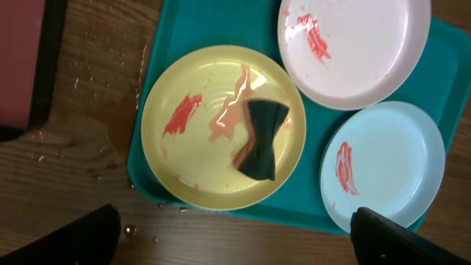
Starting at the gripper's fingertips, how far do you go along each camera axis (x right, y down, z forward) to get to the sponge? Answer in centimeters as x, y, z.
(3.4, -5.6, 16.7)
